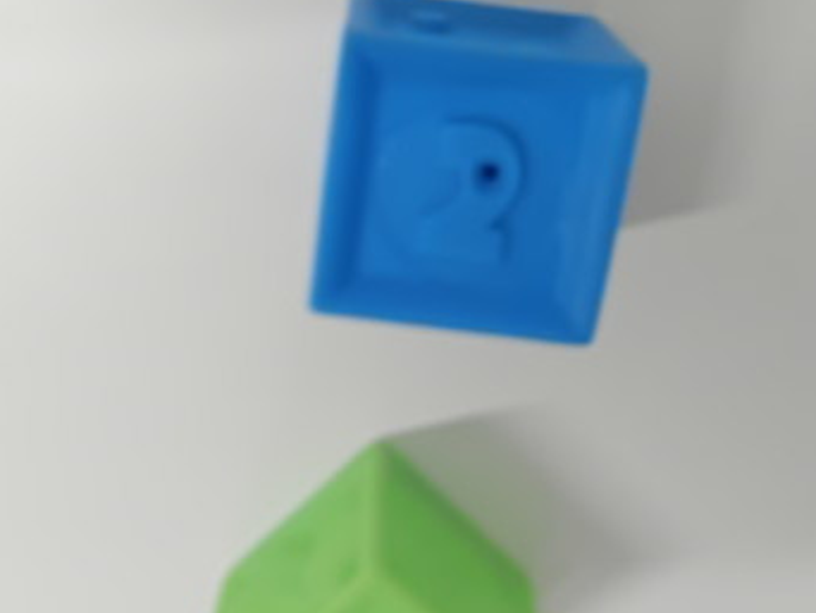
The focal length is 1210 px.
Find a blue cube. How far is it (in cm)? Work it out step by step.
Location: (483, 118)
Edges: (329, 146), (627, 187)
Apparent size = sqrt((627 - 329)^2 + (187 - 146)^2) = 301 px
Real size: about 5.4 cm
Depth = focal length * real size / apparent size = 1210 * 5.4 / 301 = 21.7 cm
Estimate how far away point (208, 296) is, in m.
0.278
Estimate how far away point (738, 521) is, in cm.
29.3
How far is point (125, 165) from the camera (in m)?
0.269
